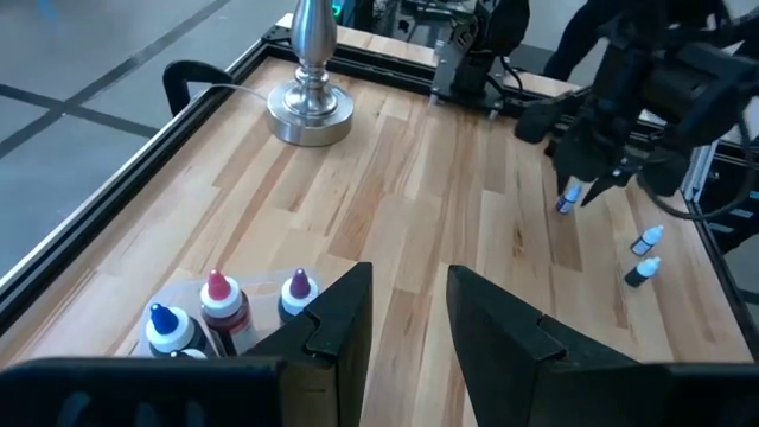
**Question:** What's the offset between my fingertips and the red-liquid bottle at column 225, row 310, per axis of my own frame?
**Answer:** Left 0.124 m, down 0.102 m and forward 0.141 m.

